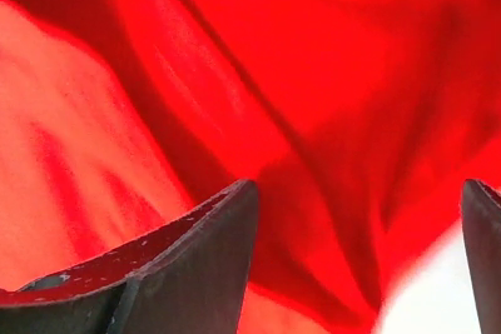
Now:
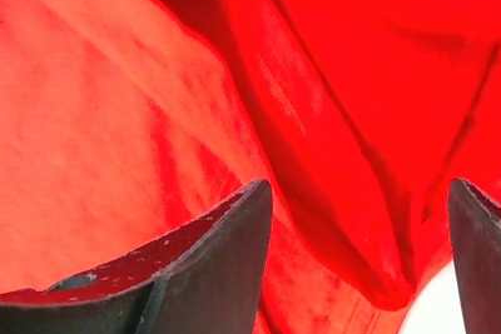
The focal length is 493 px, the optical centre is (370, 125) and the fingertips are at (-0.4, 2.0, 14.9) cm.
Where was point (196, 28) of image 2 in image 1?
[62, 26]
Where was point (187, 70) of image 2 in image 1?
[63, 81]
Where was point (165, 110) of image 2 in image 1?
[51, 130]
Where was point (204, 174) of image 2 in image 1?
[115, 198]
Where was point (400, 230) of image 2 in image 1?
[356, 240]
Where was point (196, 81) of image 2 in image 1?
[76, 94]
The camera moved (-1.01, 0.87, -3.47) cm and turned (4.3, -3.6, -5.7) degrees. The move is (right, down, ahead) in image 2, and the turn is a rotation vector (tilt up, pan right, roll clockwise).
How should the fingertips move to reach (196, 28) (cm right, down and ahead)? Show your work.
In image 1: (62, 26)
Lens distortion: small
Corrected for the turn = (62, 26) rotated by (-4.3, 3.6, 5.7) degrees = (116, 40)
Shift in x = 116 - 196 = -80 px
Pixels from centre = 116 - 370 = -254 px
Depth = (focal length · move right - pixels from centre · move ahead) / shift = (493 · (-1.01) - (-254) · (-3.47)) / (-80) = (-497.93 - 881.38) / (-80) = -1379.31 / (-80) = 17.2 cm
Right of the camera = (x - centre x) · depth / focal length = (196 - 370) · 17.2 / 493 = -6.1 cm
Down from the camera = (y - centre y) · depth / focal length = (28 - 125) · 17.2 / 493 = -3.4 cm
Offset = (right, down, depth) - fingertips = (-6.1, -3.4, 17.2) - (-0.4, 2.0, 14.9) = (-5.7, -5.4, 2.3) cm
Is that point where the fingertips would close? no
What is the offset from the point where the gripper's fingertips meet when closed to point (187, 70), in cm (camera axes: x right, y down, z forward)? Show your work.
In image 1: (63, 81)
Lens distortion: small
Corrected for the turn = (63, 81) rotated by (-4.3, 3.6, 5.7) degrees = (110, 91)
Shift in x = 110 - 187 = -77 px
Pixels from centre = 110 - 370 = -260 px
Depth = (focal length · move right - pixels from centre · move ahead) / shift = (493 · (-1.01) - (-260) · (-3.47)) / (-77) = (-497.93 - 902.2) / (-77) = -1400.13 / (-77) = 18.2 cm
Right of the camera = (x - centre x) · depth / focal length = (187 - 370) · 18.2 / 493 = -6.8 cm
Down from the camera = (y - centre y) · depth / focal length = (70 - 125) · 18.2 / 493 = -2.0 cm
Offset = (right, down, depth) - fingertips = (-6.8, -2.0, 18.2) - (-0.4, 2.0, 14.9) = (-6.4, -4.0, 3.3) cm
Is that point where the fingertips would close? no
